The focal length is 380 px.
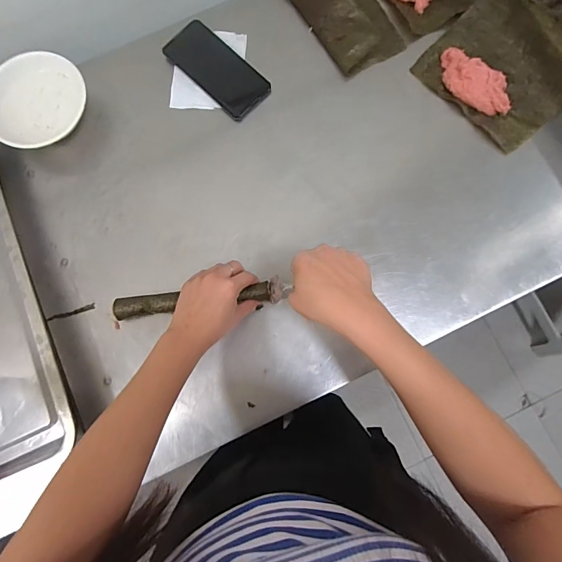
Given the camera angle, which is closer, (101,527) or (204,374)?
(101,527)

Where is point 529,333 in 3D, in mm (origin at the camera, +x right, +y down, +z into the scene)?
(809, 168, 1245)

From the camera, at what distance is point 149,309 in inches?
19.60

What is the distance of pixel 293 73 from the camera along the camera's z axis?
0.558 m

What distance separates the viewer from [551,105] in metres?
0.530

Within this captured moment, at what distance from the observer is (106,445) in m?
0.328

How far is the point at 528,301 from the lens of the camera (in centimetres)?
129.9

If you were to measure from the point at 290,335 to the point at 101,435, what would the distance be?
251 millimetres

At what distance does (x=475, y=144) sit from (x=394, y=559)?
529 millimetres

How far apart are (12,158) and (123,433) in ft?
1.493

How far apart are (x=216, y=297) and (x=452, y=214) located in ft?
1.153

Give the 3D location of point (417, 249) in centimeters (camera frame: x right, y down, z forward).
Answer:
(18.8, -4.6, 52.5)

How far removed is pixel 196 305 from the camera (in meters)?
0.431

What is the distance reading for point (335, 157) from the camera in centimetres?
54.2

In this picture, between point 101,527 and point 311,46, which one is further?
point 311,46

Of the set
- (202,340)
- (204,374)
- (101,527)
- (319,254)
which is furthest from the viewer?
(204,374)

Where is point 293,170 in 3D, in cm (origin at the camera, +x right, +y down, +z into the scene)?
(1.8, -16.1, 54.3)

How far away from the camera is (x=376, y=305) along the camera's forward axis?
35.3cm

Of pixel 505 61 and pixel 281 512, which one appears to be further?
pixel 505 61

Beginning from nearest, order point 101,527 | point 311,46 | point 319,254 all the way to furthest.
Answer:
point 101,527 < point 319,254 < point 311,46

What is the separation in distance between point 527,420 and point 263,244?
1184 mm

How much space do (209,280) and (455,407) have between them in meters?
0.278

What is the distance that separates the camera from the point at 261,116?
558 mm
